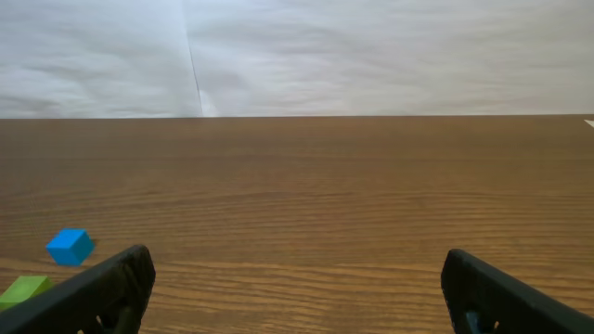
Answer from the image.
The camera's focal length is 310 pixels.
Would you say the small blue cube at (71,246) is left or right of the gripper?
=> left
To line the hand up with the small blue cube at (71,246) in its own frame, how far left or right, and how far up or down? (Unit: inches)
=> 9.2 to the left, 5.6 down
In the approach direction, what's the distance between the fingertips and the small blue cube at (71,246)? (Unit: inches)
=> 6.2
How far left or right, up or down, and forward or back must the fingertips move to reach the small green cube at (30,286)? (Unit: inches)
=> 9.3 to the left, 5.6 down, 4.2 forward
